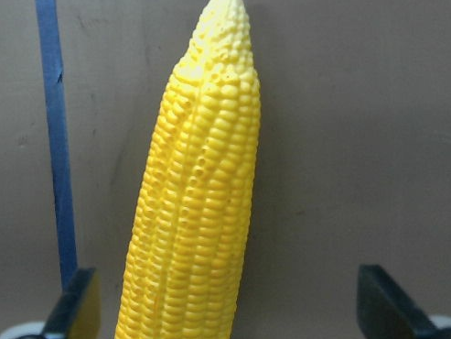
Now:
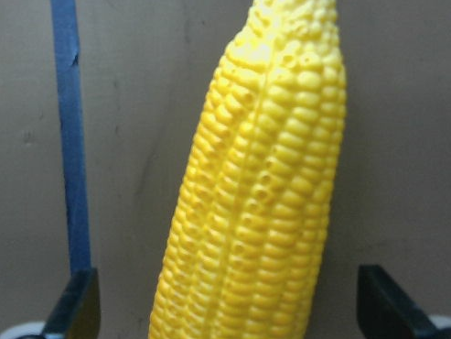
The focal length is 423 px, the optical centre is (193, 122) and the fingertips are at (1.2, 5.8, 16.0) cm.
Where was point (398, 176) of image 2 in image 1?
[308, 160]
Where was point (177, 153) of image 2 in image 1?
[141, 148]
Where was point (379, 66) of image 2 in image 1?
[289, 78]
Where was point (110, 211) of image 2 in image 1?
[90, 197]
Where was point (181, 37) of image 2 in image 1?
[143, 58]
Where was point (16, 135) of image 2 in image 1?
[12, 139]
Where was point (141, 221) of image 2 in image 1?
[114, 204]
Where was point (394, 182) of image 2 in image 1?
[305, 165]
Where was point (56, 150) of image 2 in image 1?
[45, 150]
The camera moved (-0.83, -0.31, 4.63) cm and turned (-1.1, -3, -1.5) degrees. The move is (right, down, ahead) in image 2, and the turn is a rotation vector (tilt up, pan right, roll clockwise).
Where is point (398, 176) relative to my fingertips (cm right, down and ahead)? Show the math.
In image 1: (308, 160)
Lens distortion: small
With the camera's turn undone = (308, 160) rotated by (1.1, 3, 1.5) degrees = (331, 156)
Parallax in x = 331 - 398 = -67 px
Pixels from centre = 331 - 193 = 138 px
Depth = (focal length · move right - pixels from centre · move ahead) / parallax = (423 · (-0.83) - 138 · 4.63) / (-67) = (-351.09 - 638.94) / (-67) = -990.03 / (-67) = 14.8 cm
Right of the camera = (x - centre x) · depth / focal length = (398 - 193) · 14.8 / 423 = 7.2 cm
Down from the camera = (y - centre y) · depth / focal length = (176 - 122) · 14.8 / 423 = 1.9 cm
From the fingertips = (right, down, depth) - fingertips = (7.2, 1.9, 14.8) - (1.2, 5.8, 16.0) = (6.0, -3.9, -1.2) cm
Between the fingers? no
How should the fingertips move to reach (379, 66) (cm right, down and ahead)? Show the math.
In image 1: (289, 78)
Lens distortion: small
With the camera's turn undone = (289, 78) rotated by (1.1, 3, 1.5) degrees = (314, 72)
Parallax in x = 314 - 379 = -65 px
Pixels from centre = 314 - 193 = 121 px
Depth = (focal length · move right - pixels from centre · move ahead) / parallax = (423 · (-0.83) - 121 · 4.63) / (-65) = (-351.09 - 560.23) / (-65) = -911.32 / (-65) = 14.0 cm
Right of the camera = (x - centre x) · depth / focal length = (379 - 193) · 14.0 / 423 = 6.2 cm
Down from the camera = (y - centre y) · depth / focal length = (66 - 122) · 14.0 / 423 = -1.9 cm
From the fingertips = (right, down, depth) - fingertips = (6.2, -1.9, 14.0) - (1.2, 5.8, 16.0) = (5.0, -7.7, -2.0) cm
Between the fingers? no
